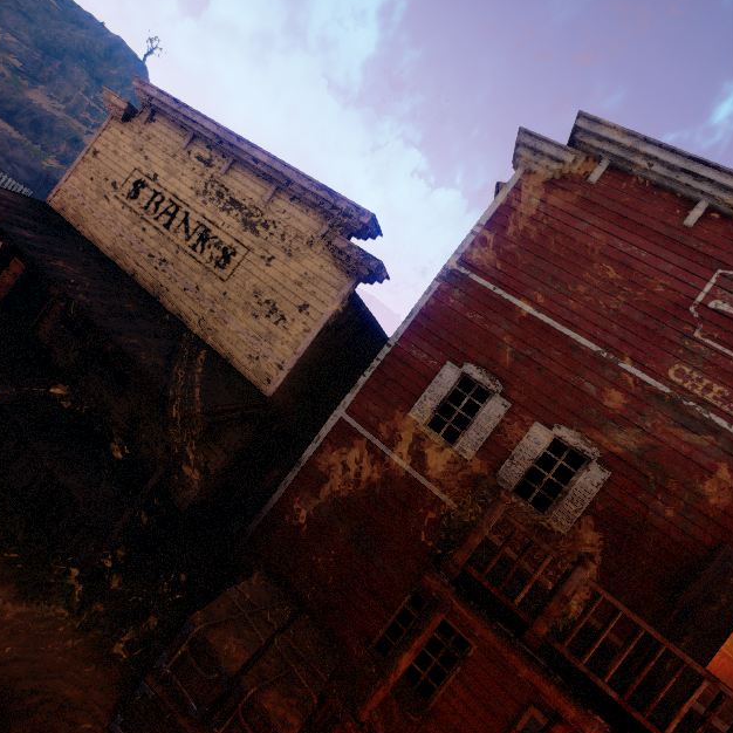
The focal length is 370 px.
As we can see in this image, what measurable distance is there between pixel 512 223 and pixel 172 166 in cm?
925

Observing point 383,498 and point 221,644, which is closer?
point 221,644

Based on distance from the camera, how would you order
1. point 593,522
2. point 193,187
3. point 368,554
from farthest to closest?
point 193,187, point 368,554, point 593,522

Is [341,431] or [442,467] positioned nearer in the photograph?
[442,467]

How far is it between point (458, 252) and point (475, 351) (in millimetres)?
2219

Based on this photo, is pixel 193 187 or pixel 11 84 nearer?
pixel 193 187

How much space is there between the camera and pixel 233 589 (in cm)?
632

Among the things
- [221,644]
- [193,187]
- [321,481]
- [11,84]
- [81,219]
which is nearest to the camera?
[221,644]

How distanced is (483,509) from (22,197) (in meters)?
14.5

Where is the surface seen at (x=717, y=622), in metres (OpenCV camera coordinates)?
(5.22, 3.81, 5.61)

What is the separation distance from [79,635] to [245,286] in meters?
7.19

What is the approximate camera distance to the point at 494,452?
720 centimetres

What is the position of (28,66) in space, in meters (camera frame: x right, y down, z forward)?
(-34.41, -30.56, 37.98)

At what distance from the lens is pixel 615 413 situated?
269 inches

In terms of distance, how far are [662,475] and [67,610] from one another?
1020 centimetres

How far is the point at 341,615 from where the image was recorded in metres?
7.35

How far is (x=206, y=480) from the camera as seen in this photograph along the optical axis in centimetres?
844

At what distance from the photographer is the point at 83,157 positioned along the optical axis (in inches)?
451

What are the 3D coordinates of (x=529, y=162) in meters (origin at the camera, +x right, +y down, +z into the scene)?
(3.46, -4.34, 7.97)

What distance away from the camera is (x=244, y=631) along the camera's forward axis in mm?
5727

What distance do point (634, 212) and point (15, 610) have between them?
12.6m

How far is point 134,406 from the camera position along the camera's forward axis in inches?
366

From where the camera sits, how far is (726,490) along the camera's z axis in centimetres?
624
